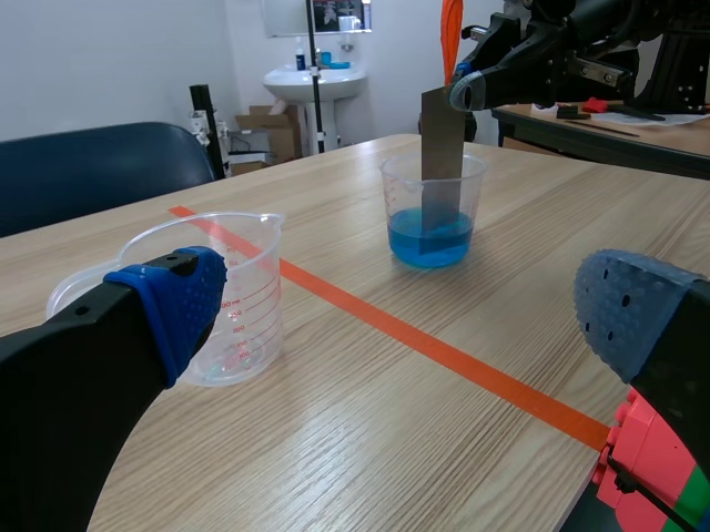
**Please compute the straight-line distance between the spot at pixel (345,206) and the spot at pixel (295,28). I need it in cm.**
234.6 centimetres

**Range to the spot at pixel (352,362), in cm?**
28.8 centimetres

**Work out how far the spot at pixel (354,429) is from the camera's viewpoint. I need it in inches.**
9.4 inches

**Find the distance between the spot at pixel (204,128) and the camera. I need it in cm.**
187.4 centimetres

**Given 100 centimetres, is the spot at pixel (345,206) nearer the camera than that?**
yep

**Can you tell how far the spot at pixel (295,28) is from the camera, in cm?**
246.1 centimetres

